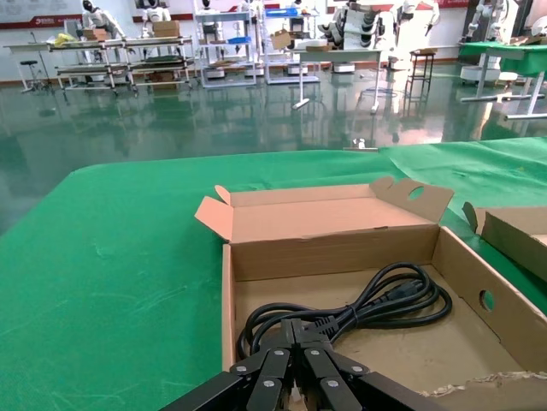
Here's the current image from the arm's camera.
Operator: which one closer to camera, point 348,276 or point 174,140?
Robot: Point 348,276 is in front.
Operator: Please report the distance between the lens and point 59,112.
Robot: It's 4.04 meters away.
Operator: How far is point 174,140 away from point 328,51?
Robot: I get 1.63 meters.
Operator: Given point 46,86 and point 328,51, return the one closer to the camera.
Robot: Point 328,51 is nearer the lens.
